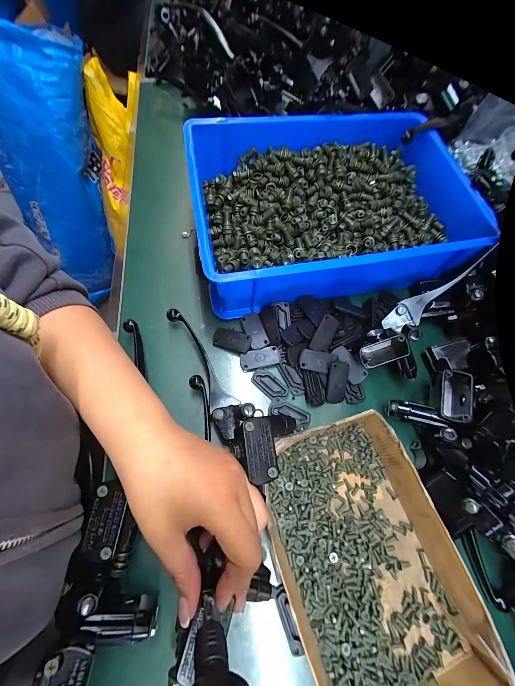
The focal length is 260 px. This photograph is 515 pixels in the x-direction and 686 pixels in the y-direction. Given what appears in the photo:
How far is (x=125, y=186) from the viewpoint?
2.758 feet

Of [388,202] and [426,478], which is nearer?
[426,478]

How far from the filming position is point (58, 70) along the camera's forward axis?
0.633 metres

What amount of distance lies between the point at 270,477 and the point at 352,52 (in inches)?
22.99

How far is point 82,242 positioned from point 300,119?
36.53 inches

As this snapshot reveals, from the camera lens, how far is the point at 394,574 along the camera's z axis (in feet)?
0.812

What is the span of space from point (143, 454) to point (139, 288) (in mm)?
261

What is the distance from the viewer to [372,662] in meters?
0.217

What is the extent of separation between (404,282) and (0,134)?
109.0 cm

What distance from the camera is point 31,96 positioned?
0.649m

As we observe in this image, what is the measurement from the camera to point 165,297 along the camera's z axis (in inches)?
14.75

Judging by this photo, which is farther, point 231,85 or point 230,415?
point 231,85

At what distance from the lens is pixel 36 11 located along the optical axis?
153.5cm

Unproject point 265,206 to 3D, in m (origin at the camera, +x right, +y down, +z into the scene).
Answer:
(0.011, -0.182, 0.352)

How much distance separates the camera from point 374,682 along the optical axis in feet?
0.697

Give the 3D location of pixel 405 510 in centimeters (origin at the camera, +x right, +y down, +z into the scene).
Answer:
(15.0, 16.9, 26.6)

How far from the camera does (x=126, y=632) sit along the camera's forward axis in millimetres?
197

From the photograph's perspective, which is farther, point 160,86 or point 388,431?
point 160,86

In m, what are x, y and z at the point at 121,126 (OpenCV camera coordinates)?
(-0.392, -0.625, 0.765)

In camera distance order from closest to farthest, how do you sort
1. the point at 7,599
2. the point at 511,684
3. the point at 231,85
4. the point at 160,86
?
the point at 7,599, the point at 511,684, the point at 231,85, the point at 160,86

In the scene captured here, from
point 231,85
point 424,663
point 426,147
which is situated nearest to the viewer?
point 424,663

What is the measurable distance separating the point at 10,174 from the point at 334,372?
1112mm

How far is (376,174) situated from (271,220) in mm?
170
